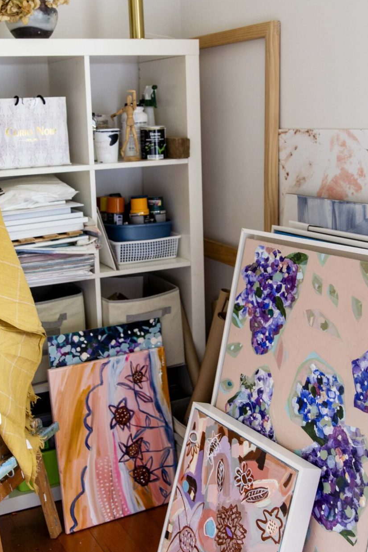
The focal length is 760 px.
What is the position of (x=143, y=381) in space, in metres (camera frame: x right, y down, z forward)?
(-0.13, 0.34, 2.45)

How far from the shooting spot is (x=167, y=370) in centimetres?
263

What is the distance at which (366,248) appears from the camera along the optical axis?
1880mm

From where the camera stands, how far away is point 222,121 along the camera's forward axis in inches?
105

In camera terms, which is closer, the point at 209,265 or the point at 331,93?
the point at 331,93

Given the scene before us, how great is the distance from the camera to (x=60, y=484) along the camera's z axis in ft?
7.68

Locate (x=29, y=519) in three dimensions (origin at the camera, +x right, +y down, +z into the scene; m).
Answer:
(-0.48, 0.75, 2.40)

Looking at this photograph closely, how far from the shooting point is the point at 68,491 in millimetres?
2317

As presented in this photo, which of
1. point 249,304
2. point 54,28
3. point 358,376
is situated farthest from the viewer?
point 54,28

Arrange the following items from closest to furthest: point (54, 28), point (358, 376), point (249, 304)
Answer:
point (358, 376), point (249, 304), point (54, 28)

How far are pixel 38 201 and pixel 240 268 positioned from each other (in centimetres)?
67

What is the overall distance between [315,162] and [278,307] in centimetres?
50

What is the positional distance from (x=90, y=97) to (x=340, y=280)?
42.6 inches

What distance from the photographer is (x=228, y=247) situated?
2641 mm

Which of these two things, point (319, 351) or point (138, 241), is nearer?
point (319, 351)

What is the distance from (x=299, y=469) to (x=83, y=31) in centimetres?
177

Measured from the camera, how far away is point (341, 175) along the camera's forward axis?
2.07m

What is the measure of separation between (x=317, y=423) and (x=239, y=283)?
489mm

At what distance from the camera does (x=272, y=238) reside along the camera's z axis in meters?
2.00

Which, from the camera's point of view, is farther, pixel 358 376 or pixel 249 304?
pixel 249 304

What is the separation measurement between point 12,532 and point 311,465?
41.8 inches

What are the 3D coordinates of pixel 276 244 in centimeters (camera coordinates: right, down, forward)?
(24, -8, 199)

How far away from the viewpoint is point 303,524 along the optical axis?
67.1 inches
